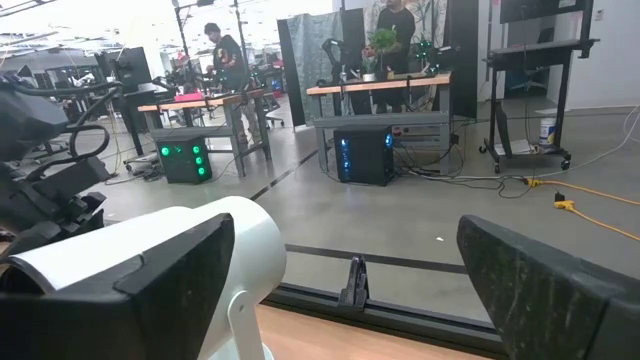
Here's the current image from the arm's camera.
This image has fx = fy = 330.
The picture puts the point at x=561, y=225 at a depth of 1.92 metres.
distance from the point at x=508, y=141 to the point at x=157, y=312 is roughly 3.07 metres
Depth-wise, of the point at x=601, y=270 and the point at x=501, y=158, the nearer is the point at x=601, y=270.
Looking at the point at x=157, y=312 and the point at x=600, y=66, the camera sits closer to the point at x=157, y=312.
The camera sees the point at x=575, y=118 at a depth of 3.90 metres.
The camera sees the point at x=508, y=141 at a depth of 2.67 metres.
